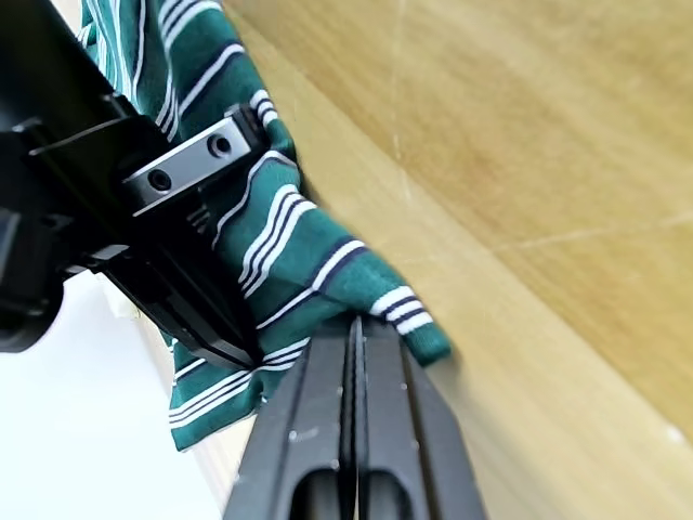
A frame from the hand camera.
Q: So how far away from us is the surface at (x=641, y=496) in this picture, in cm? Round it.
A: 6
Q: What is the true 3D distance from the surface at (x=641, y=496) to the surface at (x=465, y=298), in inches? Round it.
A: 2
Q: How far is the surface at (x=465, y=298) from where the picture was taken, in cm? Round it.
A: 8
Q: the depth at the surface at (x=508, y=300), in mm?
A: 69
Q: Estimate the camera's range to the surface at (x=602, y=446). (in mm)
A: 63
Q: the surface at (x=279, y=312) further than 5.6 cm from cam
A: Yes.
